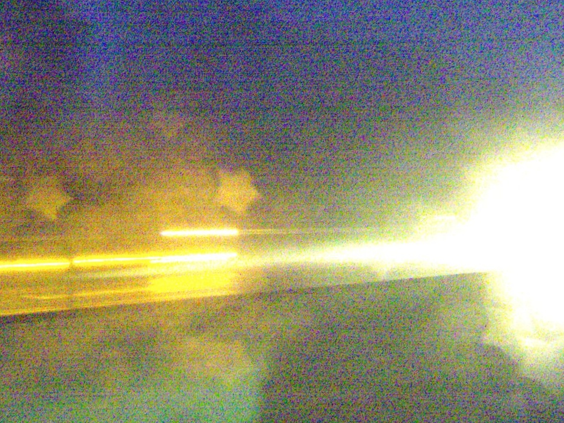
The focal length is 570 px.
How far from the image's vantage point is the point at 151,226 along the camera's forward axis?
16.1 meters

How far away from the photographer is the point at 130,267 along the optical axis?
51.8ft

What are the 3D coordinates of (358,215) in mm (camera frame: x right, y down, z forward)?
(5991, 300, 47565)

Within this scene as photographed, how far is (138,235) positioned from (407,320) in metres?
12.9

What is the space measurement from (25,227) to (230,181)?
94.9ft

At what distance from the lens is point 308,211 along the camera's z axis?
146 ft

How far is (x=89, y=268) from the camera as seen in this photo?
1487 cm

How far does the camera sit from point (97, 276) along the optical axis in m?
15.1

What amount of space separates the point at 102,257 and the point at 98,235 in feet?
1.93

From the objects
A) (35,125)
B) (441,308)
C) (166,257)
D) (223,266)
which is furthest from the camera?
(35,125)

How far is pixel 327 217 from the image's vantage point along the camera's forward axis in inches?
1764

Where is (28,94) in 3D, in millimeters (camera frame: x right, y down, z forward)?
(-16991, -7558, 36079)

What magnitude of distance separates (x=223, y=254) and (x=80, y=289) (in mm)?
4717

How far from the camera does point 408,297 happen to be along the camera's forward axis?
13.3ft

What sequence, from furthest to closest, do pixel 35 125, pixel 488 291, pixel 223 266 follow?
pixel 35 125 → pixel 223 266 → pixel 488 291

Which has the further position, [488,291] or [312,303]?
[488,291]

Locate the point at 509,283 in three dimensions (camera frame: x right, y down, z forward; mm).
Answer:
(1721, 527, 4785)

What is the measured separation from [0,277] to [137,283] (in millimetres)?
3800

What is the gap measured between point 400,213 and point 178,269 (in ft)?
120

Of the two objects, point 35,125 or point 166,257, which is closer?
point 166,257

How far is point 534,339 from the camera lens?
489 cm

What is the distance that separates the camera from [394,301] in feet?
12.9

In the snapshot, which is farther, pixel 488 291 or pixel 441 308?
pixel 488 291
